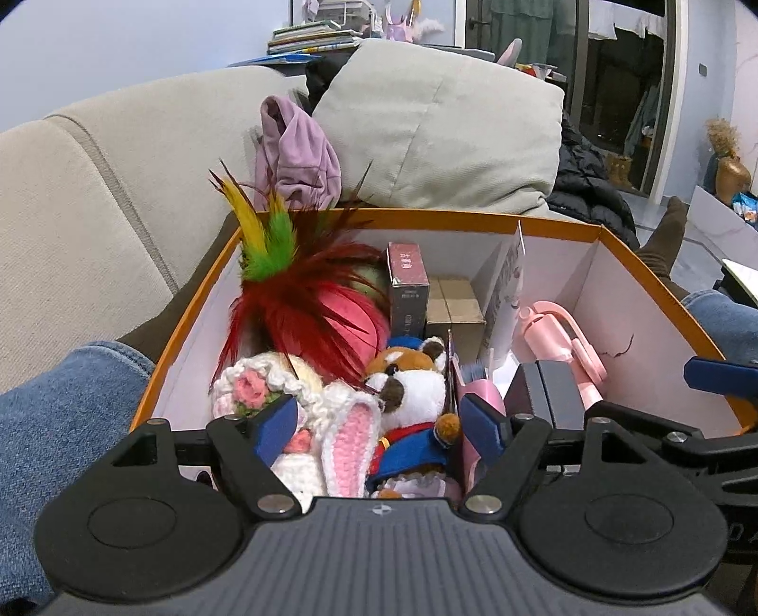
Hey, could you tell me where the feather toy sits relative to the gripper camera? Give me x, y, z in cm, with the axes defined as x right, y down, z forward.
(-5.7, -2.0, 22.9)

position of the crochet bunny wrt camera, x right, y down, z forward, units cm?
(-1.8, 5.2, 15.7)

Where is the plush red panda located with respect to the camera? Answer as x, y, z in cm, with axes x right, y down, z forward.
(1.4, 3.9, 18.3)

